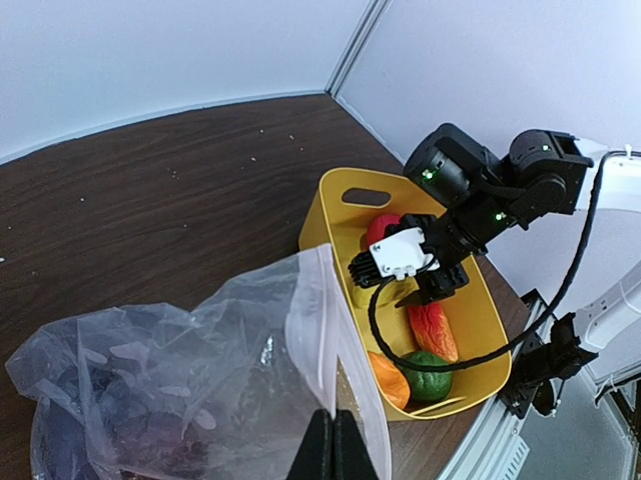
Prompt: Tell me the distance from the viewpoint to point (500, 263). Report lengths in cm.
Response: Around 70.6 centimeters.

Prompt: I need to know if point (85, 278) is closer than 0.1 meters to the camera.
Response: No.

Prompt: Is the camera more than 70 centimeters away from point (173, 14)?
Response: No.

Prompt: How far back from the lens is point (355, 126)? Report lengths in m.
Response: Around 0.735 meters.

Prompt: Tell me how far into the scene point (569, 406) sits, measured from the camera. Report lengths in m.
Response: Around 0.513 meters.

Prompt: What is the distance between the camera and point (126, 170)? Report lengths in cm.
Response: Around 42.2 centimeters.

